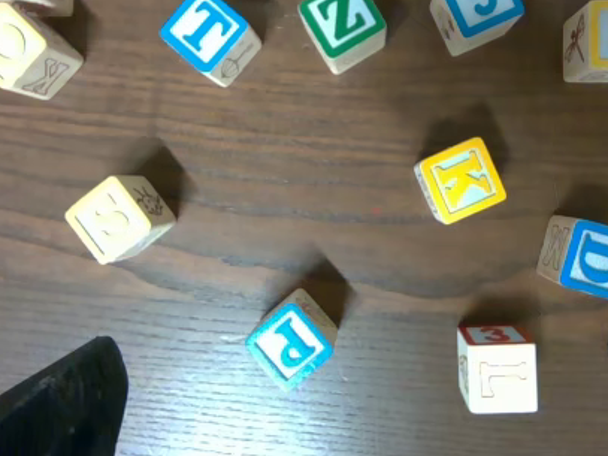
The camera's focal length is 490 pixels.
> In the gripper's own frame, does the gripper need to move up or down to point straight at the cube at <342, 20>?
Up.
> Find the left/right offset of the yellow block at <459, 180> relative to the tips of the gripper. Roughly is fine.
0.04 meters right.
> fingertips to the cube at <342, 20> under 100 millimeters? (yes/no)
No.
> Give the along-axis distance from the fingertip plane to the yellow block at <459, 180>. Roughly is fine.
Approx. 0.12 meters.
